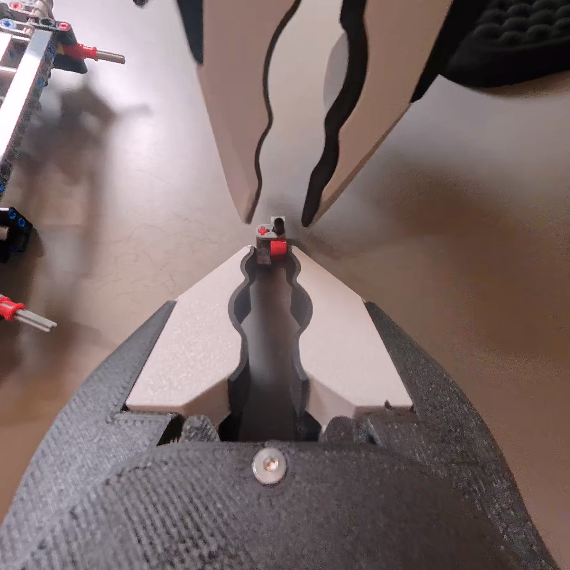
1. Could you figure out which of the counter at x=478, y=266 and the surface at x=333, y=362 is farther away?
the counter at x=478, y=266
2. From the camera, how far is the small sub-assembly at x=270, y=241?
~14.4 cm
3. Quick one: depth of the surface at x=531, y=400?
~15.0 cm
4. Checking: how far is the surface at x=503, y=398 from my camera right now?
~14.9 cm
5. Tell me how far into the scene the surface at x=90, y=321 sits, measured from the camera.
~14.0 cm
